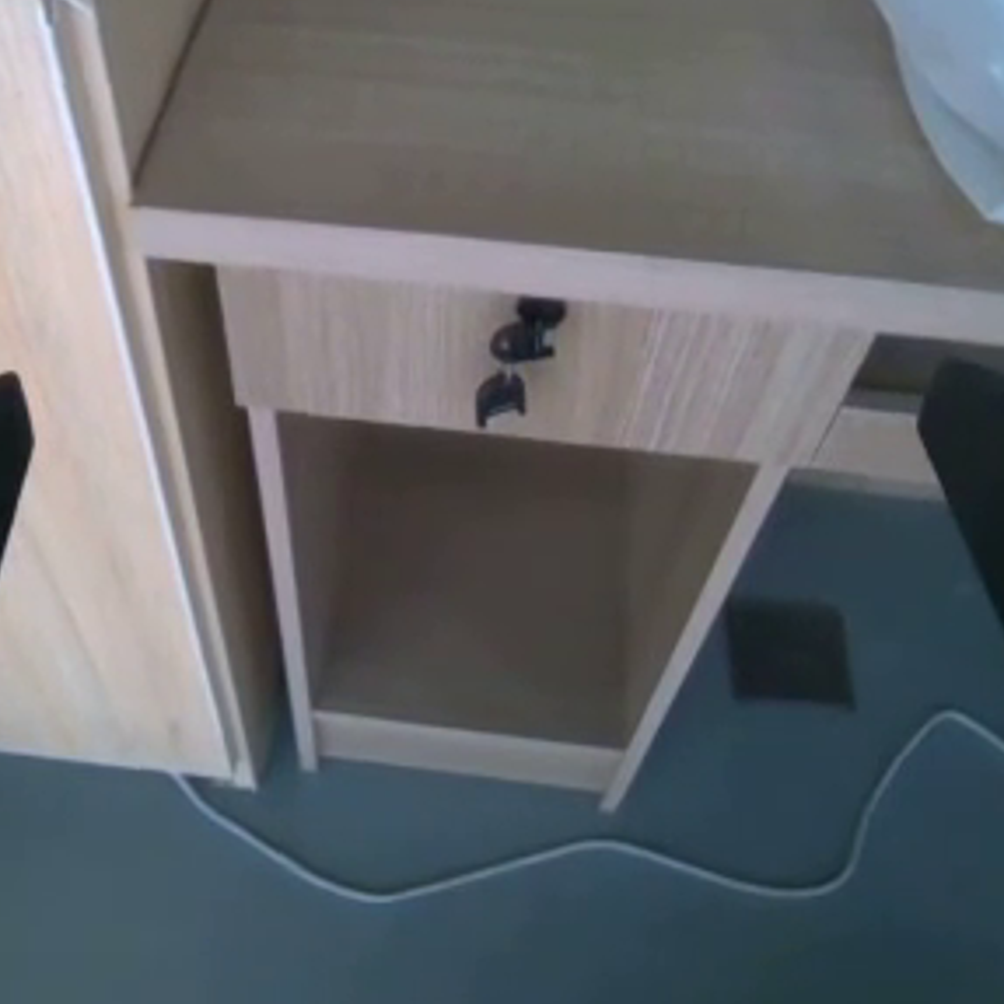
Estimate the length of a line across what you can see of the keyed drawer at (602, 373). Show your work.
Actual size ≈ 27.4 cm
Edges: (229, 334), (842, 399)
Size in the image = √((842 − 229)² + (399 − 334)²) = 616 px
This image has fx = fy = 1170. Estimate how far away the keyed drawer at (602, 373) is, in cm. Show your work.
Distance from the camera = focal length × actual size / size in the image = 1170 × 27.4 / 616 = 52.0 cm
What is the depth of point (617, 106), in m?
0.500
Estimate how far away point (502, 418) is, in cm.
54.7
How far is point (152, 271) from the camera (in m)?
0.486
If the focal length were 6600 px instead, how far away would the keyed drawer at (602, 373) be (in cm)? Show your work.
Distance from the camera = focal length × actual size / size in the image = 6600 × 27.4 / 616 = 293.6 cm
